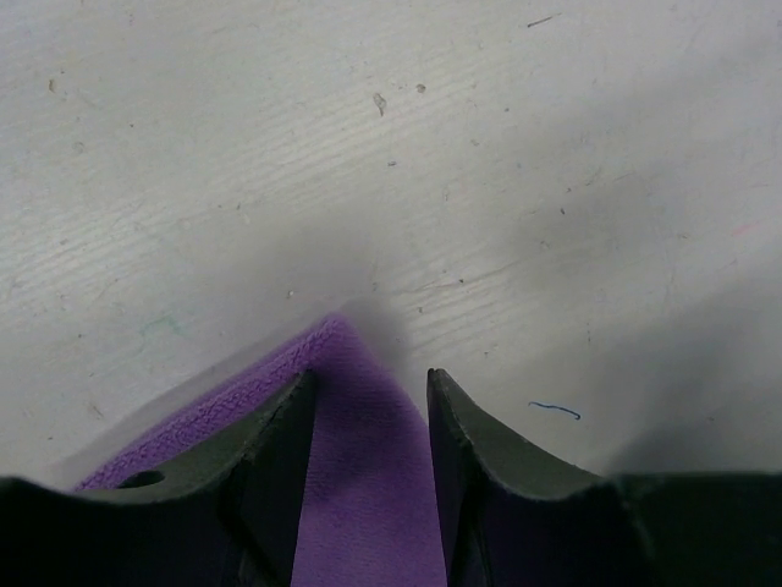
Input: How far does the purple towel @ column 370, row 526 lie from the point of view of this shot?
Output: 18.3 cm
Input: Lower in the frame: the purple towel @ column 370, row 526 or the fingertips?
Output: The purple towel @ column 370, row 526
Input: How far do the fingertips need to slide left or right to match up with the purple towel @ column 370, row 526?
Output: Left: 0.3 cm
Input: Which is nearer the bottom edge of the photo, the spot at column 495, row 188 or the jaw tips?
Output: The jaw tips
